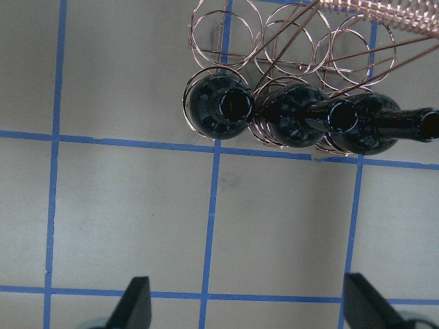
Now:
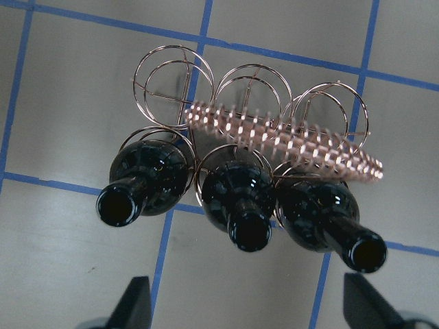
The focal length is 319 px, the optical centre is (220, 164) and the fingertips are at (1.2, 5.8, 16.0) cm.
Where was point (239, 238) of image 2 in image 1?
[334, 122]
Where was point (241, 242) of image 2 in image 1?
[336, 125]
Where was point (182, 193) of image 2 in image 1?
[249, 123]
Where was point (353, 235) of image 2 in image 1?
[416, 115]
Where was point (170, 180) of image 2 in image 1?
[246, 102]
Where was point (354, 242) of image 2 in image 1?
[421, 117]
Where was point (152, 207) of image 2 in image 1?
[227, 130]
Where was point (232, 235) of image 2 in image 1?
[327, 122]
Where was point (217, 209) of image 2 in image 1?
[285, 125]
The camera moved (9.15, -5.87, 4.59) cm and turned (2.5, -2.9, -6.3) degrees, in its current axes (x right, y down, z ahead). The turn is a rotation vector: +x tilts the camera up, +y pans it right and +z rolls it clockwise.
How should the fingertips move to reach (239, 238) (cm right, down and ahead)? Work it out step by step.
Same point in image 1: (334, 122)
Lens distortion: small
With the camera's turn undone = (334, 122) rotated by (-2.5, 2.9, 6.3) degrees = (355, 149)
Disparity in x = 355 - 239 = 116 px
Pixels from centre = 355 - 220 = 135 px
Depth = (focal length * move right - pixels from centre * move ahead) / disparity = (319 * 9.15 - 135 * 4.59) / 116 = (2918.85 - 619.65) / 116 = 2299.2 / 116 = 19.8 cm
Right of the camera = (x - centre x) * depth / focal length = (239 - 220) * 19.8 / 319 = 1.2 cm
Down from the camera = (y - centre y) * depth / focal length = (238 - 164) * 19.8 / 319 = 4.6 cm
Offset = (right, down, depth) - fingertips = (1.2, 4.6, 19.8) - (1.2, 5.8, 16.0) = (0.0, -1.2, 3.8) cm
Would the fingertips close on that exact spot? no
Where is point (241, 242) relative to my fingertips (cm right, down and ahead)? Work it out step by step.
Same point in image 1: (336, 125)
Lens distortion: small
With the camera's turn undone = (336, 125) rotated by (-2.5, 2.9, 6.3) degrees = (357, 152)
Disparity in x = 357 - 241 = 116 px
Pixels from centre = 357 - 220 = 137 px
Depth = (focal length * move right - pixels from centre * move ahead) / disparity = (319 * 9.15 - 137 * 4.59) / 116 = (2918.85 - 628.83) / 116 = 2290.02 / 116 = 19.7 cm
Right of the camera = (x - centre x) * depth / focal length = (241 - 220) * 19.7 / 319 = 1.3 cm
Down from the camera = (y - centre y) * depth / focal length = (242 - 164) * 19.7 / 319 = 4.8 cm
Offset = (right, down, depth) - fingertips = (1.3, 4.8, 19.7) - (1.2, 5.8, 16.0) = (0.1, -1.0, 3.7) cm
Would the fingertips close on that exact spot? no
